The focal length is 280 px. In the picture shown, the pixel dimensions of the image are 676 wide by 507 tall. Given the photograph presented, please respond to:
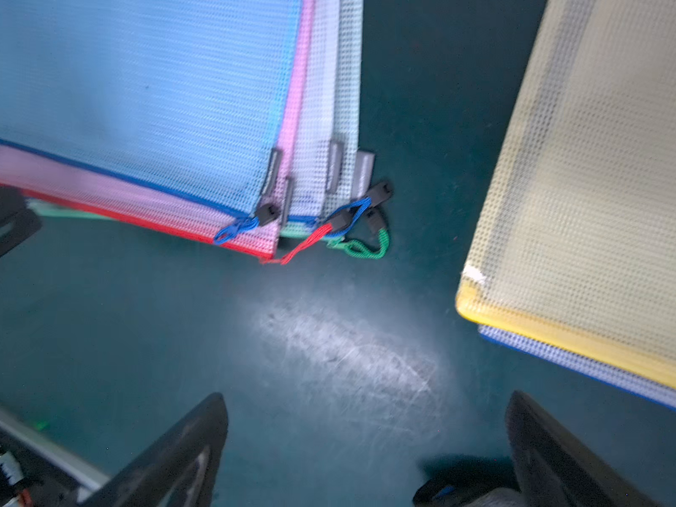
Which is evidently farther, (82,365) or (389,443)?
(82,365)

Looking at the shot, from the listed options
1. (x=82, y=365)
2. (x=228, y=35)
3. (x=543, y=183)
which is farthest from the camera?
(x=82, y=365)

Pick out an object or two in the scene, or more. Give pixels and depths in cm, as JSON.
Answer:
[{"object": "yellow document bag", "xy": [629, 197], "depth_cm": 16.4}]

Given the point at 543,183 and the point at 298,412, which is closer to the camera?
the point at 543,183

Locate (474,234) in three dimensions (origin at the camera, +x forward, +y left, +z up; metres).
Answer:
(0.191, -0.095, 0.012)

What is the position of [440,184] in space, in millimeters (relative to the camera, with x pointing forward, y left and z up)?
(197, -73, 45)

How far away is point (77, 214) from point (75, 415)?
0.22 metres

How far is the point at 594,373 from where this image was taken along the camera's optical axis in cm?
18.0

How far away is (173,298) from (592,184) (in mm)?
343

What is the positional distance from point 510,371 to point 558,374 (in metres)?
0.03

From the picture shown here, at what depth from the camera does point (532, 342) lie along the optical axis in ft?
0.62

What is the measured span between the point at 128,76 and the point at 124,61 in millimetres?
12

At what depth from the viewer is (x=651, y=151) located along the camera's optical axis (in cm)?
15.8

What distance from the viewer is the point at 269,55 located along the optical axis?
21.0 cm

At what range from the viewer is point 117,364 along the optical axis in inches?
12.26

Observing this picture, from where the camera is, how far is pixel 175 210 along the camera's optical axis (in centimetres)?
24.3

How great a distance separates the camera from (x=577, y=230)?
0.570 feet

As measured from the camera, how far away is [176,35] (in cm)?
22.9
